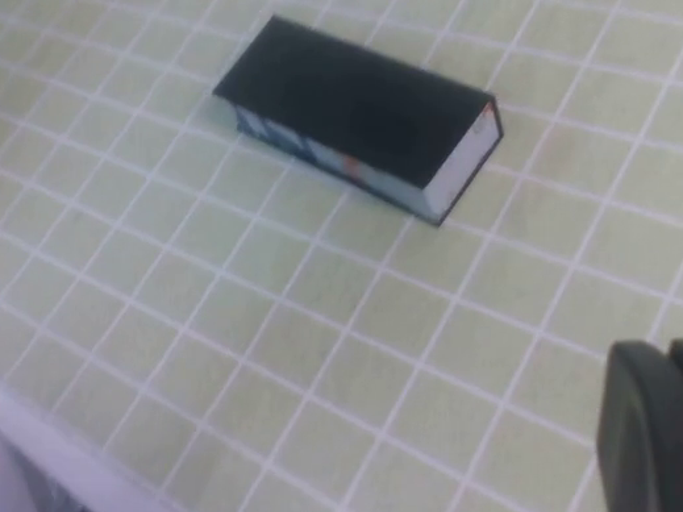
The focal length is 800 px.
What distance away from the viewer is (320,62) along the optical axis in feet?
1.595

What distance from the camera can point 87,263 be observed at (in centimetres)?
53.1

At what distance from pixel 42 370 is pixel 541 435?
0.306 m

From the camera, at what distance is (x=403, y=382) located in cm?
41.4

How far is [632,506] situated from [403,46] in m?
0.451

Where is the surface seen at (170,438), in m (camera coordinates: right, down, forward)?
(-0.095, 0.101, 0.446)

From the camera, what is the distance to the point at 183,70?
586mm

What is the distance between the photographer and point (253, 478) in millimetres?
418

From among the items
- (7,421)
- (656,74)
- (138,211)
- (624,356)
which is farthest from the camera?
(138,211)

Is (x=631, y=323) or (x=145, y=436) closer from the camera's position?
(x=631, y=323)

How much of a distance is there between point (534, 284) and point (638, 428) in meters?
0.324

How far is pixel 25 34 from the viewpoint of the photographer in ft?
2.208

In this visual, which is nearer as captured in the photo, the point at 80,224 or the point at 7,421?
the point at 7,421

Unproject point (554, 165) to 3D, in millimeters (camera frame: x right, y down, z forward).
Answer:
(118, -50, 441)

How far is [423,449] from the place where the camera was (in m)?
0.394

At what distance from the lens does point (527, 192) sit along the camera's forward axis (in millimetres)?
440

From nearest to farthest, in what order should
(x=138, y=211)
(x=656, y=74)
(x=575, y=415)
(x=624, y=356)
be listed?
(x=624, y=356), (x=575, y=415), (x=656, y=74), (x=138, y=211)

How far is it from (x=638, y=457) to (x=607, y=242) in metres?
0.330

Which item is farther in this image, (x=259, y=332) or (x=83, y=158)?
(x=83, y=158)

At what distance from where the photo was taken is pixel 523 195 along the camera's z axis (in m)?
0.440

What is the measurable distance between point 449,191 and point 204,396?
18.0 centimetres

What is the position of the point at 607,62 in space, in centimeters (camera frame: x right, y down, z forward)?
(15.3, -11.1, 45.9)

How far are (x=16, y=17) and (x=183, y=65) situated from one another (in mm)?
198
